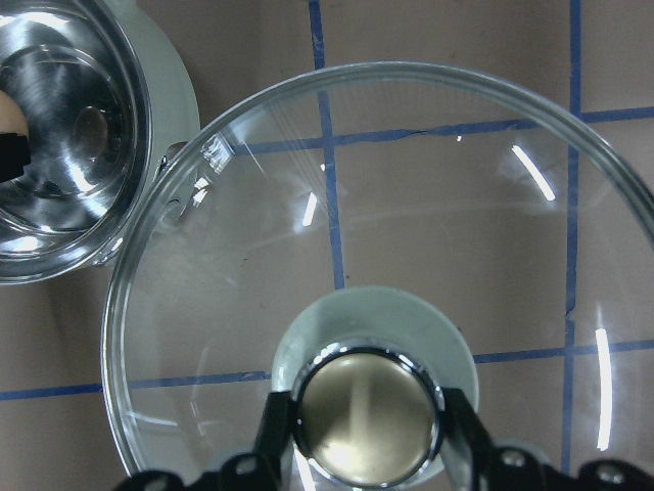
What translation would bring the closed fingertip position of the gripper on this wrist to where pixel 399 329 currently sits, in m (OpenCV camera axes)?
(0.013, -0.027, 0.010)

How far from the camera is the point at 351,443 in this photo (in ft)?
0.48

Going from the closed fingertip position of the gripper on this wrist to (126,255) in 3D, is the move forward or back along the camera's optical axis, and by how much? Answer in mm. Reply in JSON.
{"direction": "forward", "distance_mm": 49}

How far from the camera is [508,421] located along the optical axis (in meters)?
0.51

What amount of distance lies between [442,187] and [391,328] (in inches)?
12.47

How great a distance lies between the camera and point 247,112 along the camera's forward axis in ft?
0.68

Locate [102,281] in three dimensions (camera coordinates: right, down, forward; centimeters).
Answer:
(-23.3, 3.7, 48.9)

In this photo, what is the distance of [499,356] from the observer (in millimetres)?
494

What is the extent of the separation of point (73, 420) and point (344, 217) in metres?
0.37

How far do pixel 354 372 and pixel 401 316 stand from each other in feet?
0.11

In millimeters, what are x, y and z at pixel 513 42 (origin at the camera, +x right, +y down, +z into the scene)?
(169, -186, 435)

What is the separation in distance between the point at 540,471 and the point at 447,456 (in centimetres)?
4.1

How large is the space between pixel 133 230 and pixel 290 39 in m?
0.30

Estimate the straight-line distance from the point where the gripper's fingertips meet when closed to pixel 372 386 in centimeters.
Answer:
1.9

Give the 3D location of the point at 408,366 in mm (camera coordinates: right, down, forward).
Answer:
(25, 38, 147)

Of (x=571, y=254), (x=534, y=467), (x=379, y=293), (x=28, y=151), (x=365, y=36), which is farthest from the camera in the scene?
(x=571, y=254)

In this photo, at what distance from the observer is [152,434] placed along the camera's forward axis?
223mm

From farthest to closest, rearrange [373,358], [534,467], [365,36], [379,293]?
[365,36] > [379,293] > [373,358] > [534,467]

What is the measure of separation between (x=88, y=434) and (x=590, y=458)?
0.55 metres

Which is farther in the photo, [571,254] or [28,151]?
[571,254]

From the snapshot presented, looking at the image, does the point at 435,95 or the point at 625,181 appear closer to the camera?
the point at 625,181

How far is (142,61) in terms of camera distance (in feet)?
1.06

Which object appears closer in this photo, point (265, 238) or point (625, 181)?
point (625, 181)

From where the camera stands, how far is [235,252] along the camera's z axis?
17.53 inches

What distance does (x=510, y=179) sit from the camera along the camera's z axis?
45.9 cm

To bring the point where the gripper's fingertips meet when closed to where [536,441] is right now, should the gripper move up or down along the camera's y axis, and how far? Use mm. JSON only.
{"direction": "down", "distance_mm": 152}

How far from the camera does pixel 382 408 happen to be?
0.15m
